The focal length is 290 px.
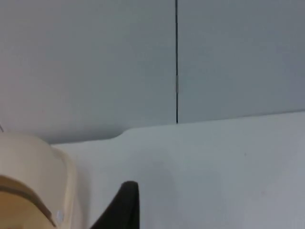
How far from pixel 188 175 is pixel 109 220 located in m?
0.521

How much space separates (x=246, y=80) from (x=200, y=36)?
157mm

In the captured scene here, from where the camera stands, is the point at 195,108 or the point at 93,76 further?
the point at 195,108

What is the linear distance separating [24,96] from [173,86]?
30.6cm

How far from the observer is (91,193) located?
57.3 cm

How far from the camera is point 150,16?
494 millimetres

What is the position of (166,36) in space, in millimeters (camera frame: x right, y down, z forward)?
(25, -155, 523)

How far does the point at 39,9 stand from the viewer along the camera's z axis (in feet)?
1.548

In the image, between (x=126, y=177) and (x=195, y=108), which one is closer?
(x=126, y=177)

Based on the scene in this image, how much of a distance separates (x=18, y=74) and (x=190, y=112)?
368 mm

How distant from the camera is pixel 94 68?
56.2cm

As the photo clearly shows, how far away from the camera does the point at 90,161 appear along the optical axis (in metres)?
0.636

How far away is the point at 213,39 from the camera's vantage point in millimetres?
535

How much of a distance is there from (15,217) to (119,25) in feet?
1.107

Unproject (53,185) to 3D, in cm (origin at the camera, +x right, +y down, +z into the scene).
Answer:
(-12.8, 8.2, 38.1)

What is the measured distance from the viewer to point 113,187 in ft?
1.907

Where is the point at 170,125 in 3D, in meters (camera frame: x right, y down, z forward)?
(0.046, 0.008, 0.701)

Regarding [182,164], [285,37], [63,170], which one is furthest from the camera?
[182,164]

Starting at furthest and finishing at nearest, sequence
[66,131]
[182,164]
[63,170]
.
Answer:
[66,131] → [182,164] → [63,170]

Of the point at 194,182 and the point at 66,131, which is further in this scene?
the point at 66,131

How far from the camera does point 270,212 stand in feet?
1.706

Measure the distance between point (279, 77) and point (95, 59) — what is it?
38.3cm

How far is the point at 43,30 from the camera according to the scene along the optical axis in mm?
499
